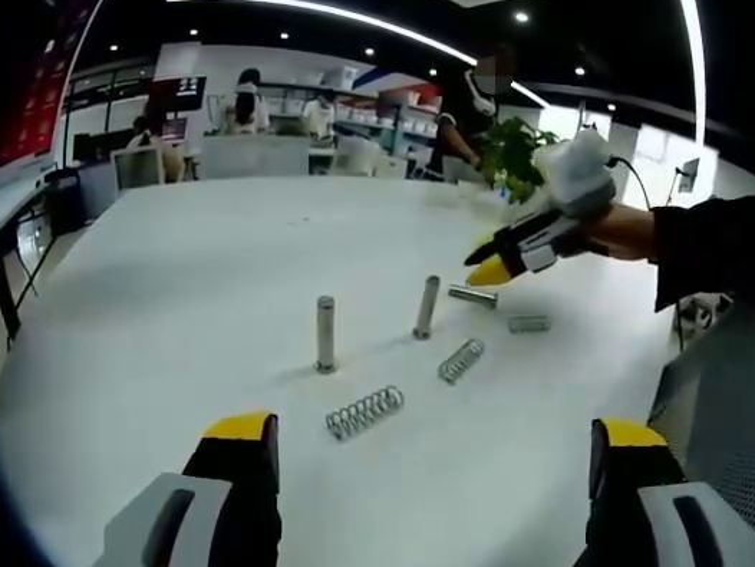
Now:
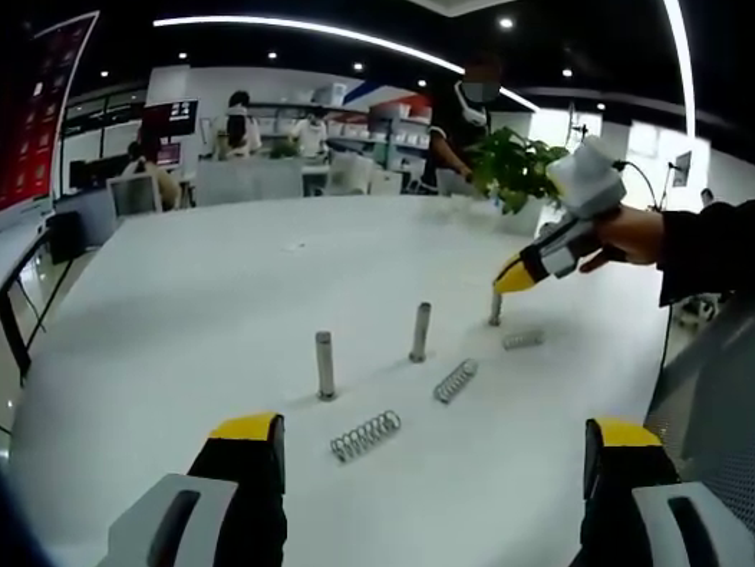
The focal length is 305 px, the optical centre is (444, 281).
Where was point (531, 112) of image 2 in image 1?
[540, 108]
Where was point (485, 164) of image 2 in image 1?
[494, 152]
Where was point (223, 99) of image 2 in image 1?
[232, 77]
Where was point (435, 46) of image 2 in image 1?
[449, 36]
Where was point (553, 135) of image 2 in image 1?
[562, 130]
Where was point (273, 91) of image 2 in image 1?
[283, 71]
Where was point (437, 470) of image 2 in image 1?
[439, 451]
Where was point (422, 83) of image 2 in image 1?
[433, 72]
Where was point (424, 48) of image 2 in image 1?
[437, 37]
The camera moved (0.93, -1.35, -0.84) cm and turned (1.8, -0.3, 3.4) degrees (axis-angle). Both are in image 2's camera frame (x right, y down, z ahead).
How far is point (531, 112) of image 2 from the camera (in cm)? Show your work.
In image 1: (540, 108)
Lens distortion: too large to triangulate
Depth by eye ≈ 475.9 cm
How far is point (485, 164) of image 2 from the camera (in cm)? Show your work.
In image 1: (494, 152)
Lens distortion: too large to triangulate
Depth by eye ≈ 87.5 cm
